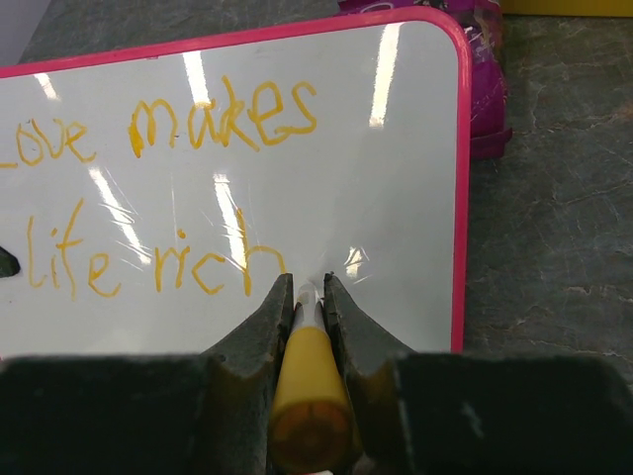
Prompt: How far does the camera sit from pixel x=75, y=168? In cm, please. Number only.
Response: 23.8

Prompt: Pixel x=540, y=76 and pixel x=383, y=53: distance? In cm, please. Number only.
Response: 21.7

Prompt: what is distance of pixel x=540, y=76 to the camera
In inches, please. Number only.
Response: 12.6

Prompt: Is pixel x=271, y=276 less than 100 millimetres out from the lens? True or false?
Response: false

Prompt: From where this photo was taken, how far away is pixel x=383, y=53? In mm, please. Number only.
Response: 177

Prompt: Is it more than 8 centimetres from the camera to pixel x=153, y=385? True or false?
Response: false

